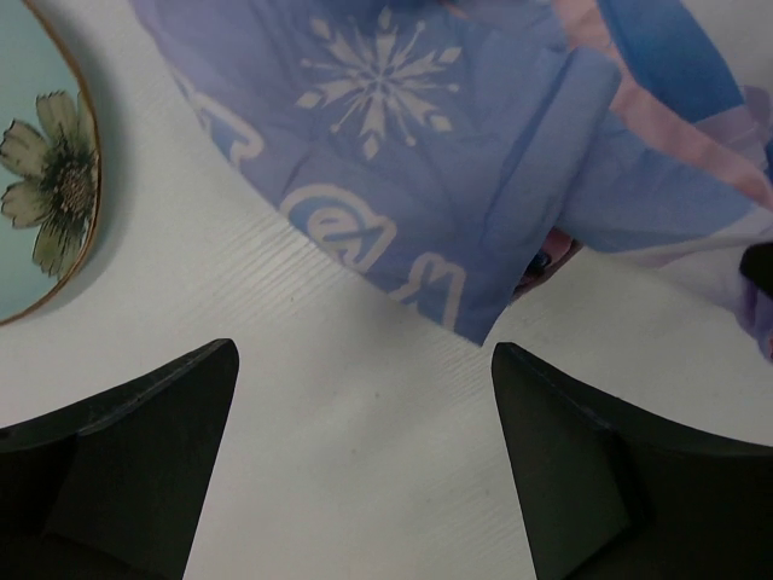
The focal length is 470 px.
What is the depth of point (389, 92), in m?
0.237
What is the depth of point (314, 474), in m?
0.288
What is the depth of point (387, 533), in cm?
29.2
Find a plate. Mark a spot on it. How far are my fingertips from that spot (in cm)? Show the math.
Where the fingertips would meet: pixel (364, 351), depth ~ 14.9 cm
Plate: pixel (50, 144), depth ~ 25.9 cm
Forward = object depth - fingertip depth = 25.9 - 14.9 = 11.0 cm
Right of the fingertips ~ -17.8 cm
Down from the fingertips ~ -10.2 cm
Distance = sqrt(forward**2 + right**2 + down**2) = sqrt(11.0**2 + (-17.8)**2 + (-10.2)**2) = 23.3 cm
